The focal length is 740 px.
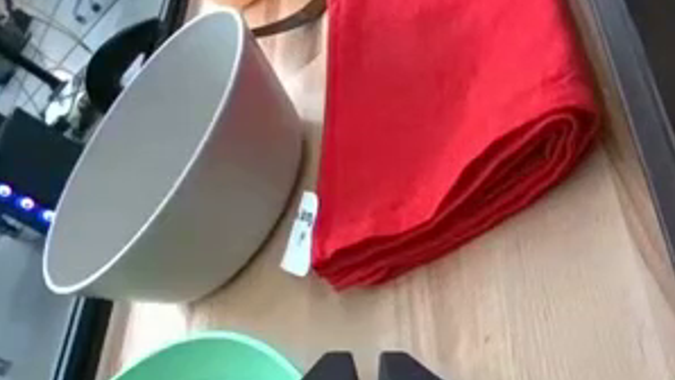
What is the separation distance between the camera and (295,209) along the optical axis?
0.357 meters

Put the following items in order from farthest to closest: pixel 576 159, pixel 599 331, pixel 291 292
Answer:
pixel 291 292 > pixel 576 159 > pixel 599 331

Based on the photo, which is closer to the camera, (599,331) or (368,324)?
(599,331)

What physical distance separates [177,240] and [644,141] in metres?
0.193

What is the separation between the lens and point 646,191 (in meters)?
0.214

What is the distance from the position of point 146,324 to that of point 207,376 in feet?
0.436

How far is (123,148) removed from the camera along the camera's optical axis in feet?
1.466

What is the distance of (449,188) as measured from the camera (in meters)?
0.252

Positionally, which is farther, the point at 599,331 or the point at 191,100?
the point at 191,100

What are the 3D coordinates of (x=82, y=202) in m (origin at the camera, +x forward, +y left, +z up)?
(0.426, 0.150, -0.008)

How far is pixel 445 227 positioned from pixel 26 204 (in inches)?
107.76

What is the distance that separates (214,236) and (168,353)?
0.058 m

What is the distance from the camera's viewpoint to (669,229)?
0.188 metres

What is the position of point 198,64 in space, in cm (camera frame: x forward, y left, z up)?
(42.5, 8.0, 7.1)

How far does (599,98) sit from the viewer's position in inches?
9.61

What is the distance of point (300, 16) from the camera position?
47.0cm

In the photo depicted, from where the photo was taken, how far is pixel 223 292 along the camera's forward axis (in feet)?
1.201

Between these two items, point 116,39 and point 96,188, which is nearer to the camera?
point 96,188

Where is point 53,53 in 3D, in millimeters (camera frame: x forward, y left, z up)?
(4191, 1618, 773)

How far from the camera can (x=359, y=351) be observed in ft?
0.883

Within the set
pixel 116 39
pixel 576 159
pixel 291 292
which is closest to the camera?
pixel 576 159

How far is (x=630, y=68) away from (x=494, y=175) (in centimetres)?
5.2

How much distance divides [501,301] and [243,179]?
0.142 metres
